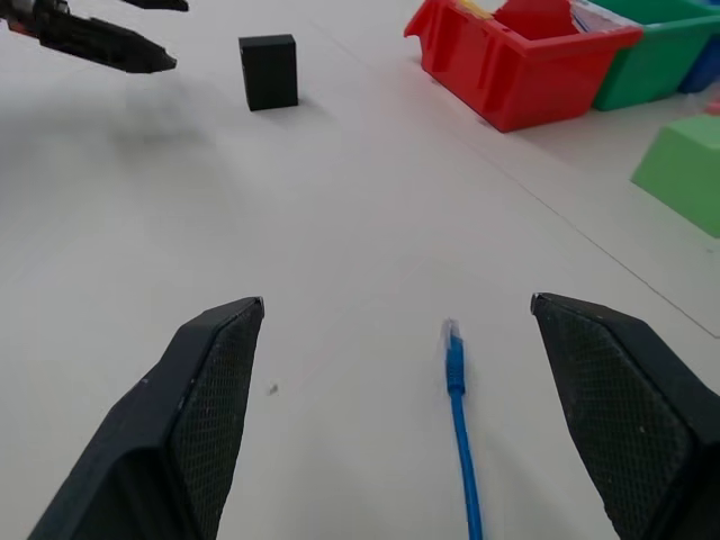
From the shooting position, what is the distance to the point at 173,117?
350 mm

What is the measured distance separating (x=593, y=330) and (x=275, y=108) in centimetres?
34.7

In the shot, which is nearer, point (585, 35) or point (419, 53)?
point (585, 35)

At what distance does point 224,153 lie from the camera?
0.325 metres

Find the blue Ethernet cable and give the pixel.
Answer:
[464, 450]

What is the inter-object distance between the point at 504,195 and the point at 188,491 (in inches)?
11.82

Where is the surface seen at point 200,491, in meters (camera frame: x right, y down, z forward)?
(-0.023, 0.033, 0.066)

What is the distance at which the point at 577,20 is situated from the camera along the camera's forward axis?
384 millimetres

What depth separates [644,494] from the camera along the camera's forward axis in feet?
0.210

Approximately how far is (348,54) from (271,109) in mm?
142

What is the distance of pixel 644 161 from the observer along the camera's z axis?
0.319m

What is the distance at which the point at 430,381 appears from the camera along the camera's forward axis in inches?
8.23

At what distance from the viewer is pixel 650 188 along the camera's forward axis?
322 millimetres

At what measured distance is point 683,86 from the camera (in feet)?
1.408

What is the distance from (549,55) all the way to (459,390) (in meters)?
0.261

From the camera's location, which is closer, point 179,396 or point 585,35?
point 179,396

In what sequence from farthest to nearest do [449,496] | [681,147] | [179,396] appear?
[681,147] → [449,496] → [179,396]

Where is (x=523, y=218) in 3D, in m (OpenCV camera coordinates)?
(0.114, -0.035, 0.300)
